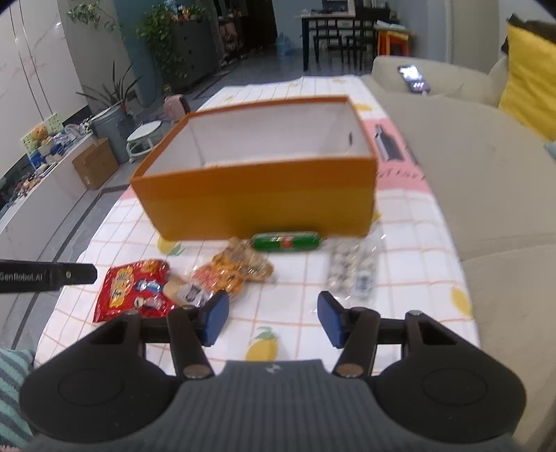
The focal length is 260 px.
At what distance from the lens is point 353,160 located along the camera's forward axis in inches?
9.51

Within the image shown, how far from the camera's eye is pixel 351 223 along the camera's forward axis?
0.992 feet

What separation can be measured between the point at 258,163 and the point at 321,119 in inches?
8.85

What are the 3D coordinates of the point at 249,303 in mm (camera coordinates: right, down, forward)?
(-28, 76, 279)

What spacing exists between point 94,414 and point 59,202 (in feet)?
5.864

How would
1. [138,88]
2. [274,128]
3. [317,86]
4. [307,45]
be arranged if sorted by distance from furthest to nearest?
1. [307,45]
2. [138,88]
3. [317,86]
4. [274,128]

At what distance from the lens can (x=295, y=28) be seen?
368.5cm

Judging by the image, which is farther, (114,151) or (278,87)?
(114,151)

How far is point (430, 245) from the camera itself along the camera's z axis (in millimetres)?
290

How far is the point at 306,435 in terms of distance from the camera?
0.036m

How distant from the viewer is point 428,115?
57.2 cm

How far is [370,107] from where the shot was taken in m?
0.620

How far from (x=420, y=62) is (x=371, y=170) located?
98.5 centimetres

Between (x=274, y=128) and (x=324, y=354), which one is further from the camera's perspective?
(x=274, y=128)

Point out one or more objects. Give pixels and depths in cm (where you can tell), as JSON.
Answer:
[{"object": "orange-yellow clear packet", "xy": [232, 271]}, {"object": "orange box", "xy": [257, 198], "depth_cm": 28.8}, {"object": "phone", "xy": [414, 82], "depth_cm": 72.6}, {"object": "yellow cushion", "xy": [528, 76]}, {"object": "beige sofa", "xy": [479, 180], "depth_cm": 36.7}, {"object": "red snack bag", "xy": [135, 288], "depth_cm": 28.0}]

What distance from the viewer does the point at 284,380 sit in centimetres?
5.2

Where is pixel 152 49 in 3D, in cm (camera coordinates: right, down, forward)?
(-138.2, -208.9, 214.1)

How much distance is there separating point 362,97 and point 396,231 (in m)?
0.562
